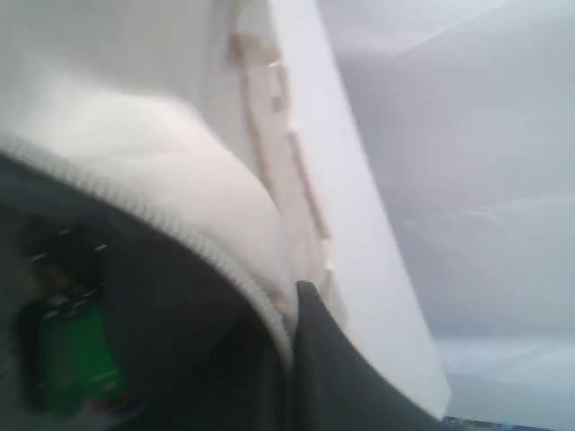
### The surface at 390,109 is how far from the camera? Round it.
approximately 0.66 metres

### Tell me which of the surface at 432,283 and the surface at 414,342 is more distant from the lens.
the surface at 432,283

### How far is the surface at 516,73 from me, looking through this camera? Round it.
approximately 0.54 metres

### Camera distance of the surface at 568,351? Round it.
approximately 0.62 metres

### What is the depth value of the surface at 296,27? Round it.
approximately 0.54 metres

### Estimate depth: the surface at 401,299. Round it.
approximately 0.61 metres

